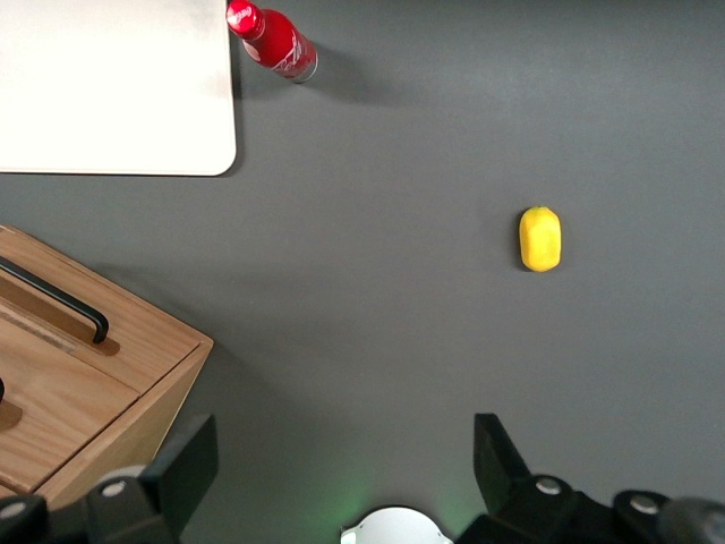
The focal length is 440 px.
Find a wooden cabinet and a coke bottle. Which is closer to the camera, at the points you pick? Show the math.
Wooden cabinet: pixel (79, 362), depth ~ 46.8 cm
Coke bottle: pixel (272, 40), depth ~ 39.5 cm
Compare the depths: 39.5 < 46.8
Answer: coke bottle
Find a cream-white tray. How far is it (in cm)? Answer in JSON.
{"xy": [113, 102], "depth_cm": 55.9}
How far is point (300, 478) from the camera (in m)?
0.699
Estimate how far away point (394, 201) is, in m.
0.570
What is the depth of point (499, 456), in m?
0.109
